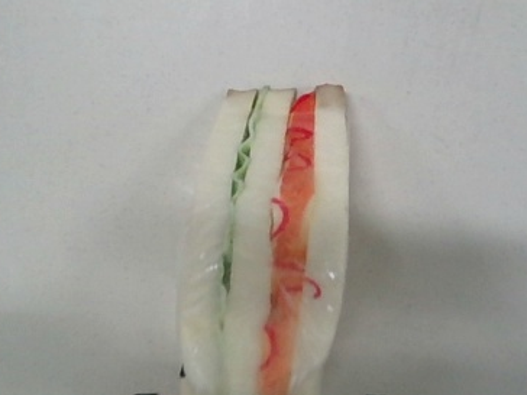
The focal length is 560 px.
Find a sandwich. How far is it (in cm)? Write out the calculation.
Pixel: (265, 304)
Edges: (178, 314), (338, 326)
Size in the image = √((338 − 178)² + (326 − 314)²) = 160 px
Physical size ≈ 4.6 cm
Distance = focal length × physical size / size in the image = 560 × 4.6 / 160 = 16.1 cm
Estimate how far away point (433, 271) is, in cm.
23.3
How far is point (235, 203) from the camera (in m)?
0.17
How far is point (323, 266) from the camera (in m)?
0.17
